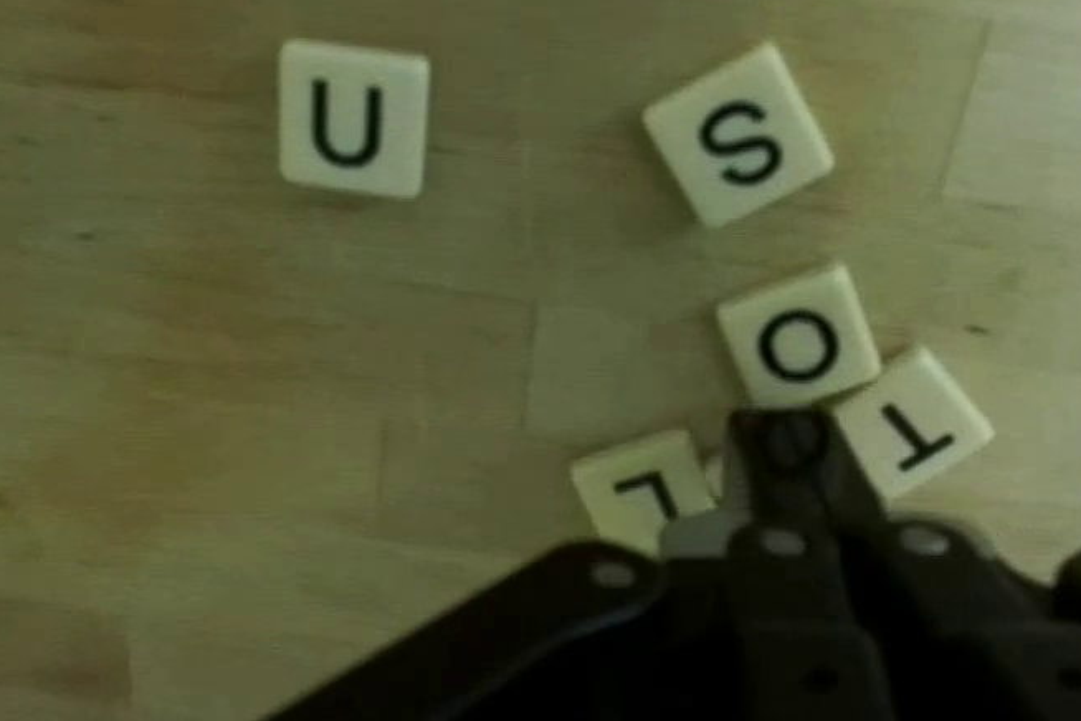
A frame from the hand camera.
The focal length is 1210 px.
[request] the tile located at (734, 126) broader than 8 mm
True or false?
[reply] true
